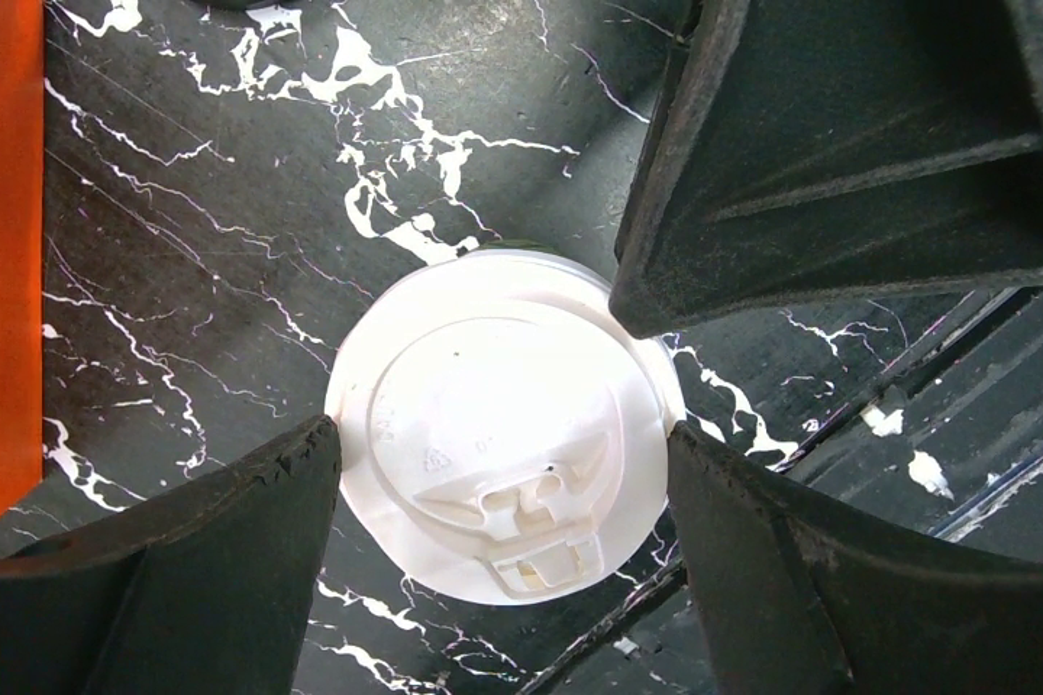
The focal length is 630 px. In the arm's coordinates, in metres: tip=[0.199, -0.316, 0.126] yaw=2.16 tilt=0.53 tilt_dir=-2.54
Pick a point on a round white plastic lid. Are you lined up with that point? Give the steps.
Round white plastic lid: pixel (507, 409)
Where the gripper would land: (501, 427)
Error right in the image ≈ 0.002 m
Error up in the image ≈ 0.006 m
Image right, in the arm's axes = (cos(yaw), sin(yaw)) = (cos(2.16), sin(2.16)) = (-0.556, 0.831)
Image up, in the arm's axes = (-sin(yaw), cos(yaw)) = (-0.831, -0.556)
Move = error right · image right + error up · image up = 0.002 · (-0.556, 0.831) + 0.006 · (-0.831, -0.556) = (-0.006, -0.002) m
Goal = tip + move = (0.199, -0.316) + (-0.006, -0.002) = (0.193, -0.318) m
Distance to move = √((-0.006)² + (-0.002)²) = 0.006 m
Lined up (within 0.02 m)? 0.006 < 0.02, so yes
